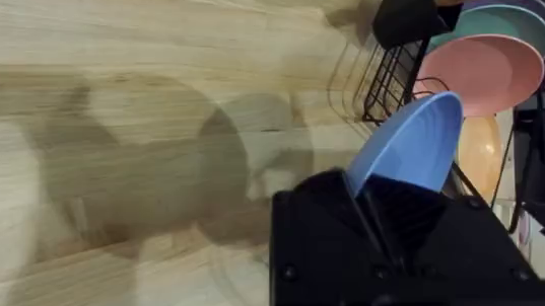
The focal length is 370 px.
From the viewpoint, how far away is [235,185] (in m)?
0.411

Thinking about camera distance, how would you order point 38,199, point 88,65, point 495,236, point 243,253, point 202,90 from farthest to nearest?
point 243,253 → point 202,90 → point 88,65 → point 38,199 → point 495,236

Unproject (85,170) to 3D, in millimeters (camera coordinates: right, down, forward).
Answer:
(-161, 15, 315)

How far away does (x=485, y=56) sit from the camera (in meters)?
0.544

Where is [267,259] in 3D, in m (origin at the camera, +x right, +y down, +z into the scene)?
(-0.006, 0.127, 0.439)

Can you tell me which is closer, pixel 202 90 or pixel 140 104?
pixel 140 104

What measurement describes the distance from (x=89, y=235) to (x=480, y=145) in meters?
0.688

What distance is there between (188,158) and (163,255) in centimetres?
9.8

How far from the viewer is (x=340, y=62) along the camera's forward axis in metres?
0.512

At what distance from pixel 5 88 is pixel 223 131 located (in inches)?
7.70

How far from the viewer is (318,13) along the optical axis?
48.5 centimetres

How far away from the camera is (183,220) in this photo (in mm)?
372

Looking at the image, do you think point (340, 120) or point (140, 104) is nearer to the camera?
point (140, 104)

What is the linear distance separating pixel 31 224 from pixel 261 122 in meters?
0.245

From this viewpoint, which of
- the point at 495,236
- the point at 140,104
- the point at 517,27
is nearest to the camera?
the point at 495,236

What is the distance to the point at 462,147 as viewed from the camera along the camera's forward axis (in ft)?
2.216

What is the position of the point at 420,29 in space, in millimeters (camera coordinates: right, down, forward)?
(182, -152, 456)

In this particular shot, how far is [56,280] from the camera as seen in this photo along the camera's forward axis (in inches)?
11.91

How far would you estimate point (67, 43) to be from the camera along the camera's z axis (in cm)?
30.5

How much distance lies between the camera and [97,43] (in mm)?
320

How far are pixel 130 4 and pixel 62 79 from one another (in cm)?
9.4

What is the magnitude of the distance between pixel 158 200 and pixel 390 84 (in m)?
0.399

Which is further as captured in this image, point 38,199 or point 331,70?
point 331,70
